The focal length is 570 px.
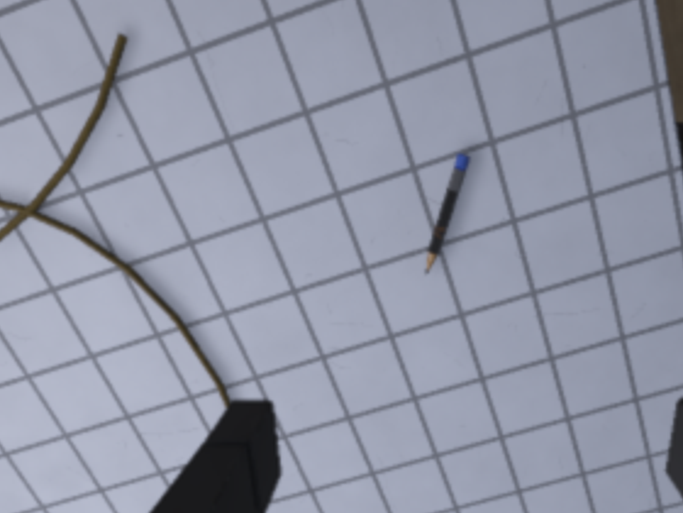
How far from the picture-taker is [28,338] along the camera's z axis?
1.515 ft

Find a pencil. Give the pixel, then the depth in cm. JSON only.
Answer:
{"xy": [447, 208], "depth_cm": 38.0}

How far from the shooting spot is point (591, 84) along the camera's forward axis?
1.165 feet

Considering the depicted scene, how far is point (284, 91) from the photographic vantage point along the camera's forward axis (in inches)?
15.30

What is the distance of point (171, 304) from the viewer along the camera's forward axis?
0.437 meters

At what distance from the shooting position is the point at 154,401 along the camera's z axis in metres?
0.460

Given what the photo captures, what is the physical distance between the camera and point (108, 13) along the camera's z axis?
1.298ft
